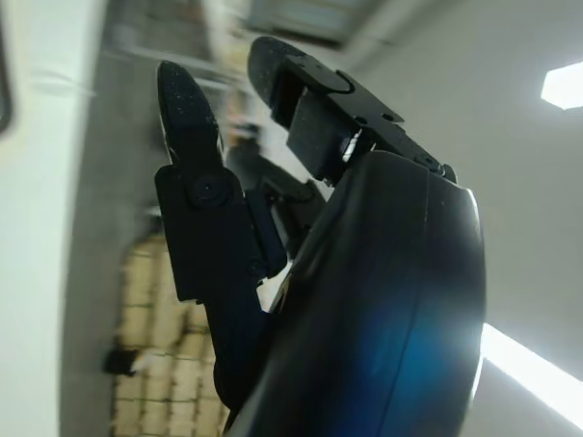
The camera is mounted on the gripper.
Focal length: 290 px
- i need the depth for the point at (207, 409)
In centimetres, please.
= 303.8
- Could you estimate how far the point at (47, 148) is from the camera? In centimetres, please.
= 40.5
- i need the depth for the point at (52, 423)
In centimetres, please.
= 51.1
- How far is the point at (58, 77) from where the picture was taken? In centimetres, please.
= 39.7
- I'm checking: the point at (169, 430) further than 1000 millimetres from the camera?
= yes
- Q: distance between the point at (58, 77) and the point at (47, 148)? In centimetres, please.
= 10.4
